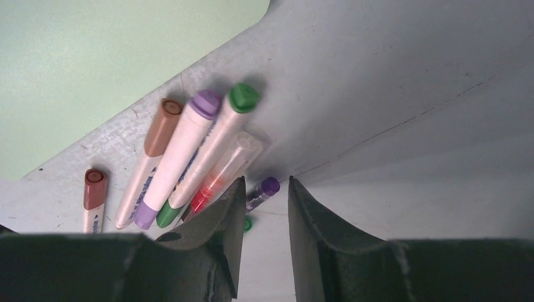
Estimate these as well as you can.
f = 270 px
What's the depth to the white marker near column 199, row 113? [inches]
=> About 4 inches
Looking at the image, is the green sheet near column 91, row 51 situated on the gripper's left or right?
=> Left
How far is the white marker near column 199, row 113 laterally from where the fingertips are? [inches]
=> Left 1 inch
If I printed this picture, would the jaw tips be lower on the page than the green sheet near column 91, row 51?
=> Yes
